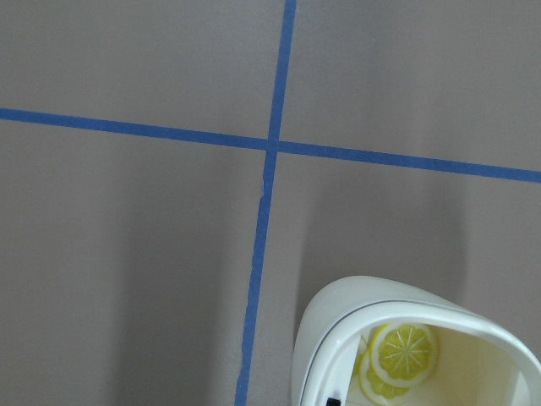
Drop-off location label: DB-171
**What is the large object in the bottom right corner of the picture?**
A white container

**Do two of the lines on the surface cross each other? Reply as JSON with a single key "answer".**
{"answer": "yes"}

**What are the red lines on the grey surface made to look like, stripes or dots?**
The lines on the surface are blue, not red, and they look like stripes.

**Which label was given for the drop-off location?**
The drop-off location label is DB-171.

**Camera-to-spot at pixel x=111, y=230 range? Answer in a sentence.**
Along the camera's viewing axis, the spot at pixel x=111, y=230 is 347 mm out.

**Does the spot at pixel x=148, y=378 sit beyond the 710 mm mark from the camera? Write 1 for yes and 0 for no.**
0

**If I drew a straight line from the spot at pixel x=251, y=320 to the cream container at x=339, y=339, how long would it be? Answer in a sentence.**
The vector from the spot at pixel x=251, y=320 to the cream container at x=339, y=339 has a length of 149 mm.

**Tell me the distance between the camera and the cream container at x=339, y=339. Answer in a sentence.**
The range from the camera to the cream container at x=339, y=339 is 208 mm.

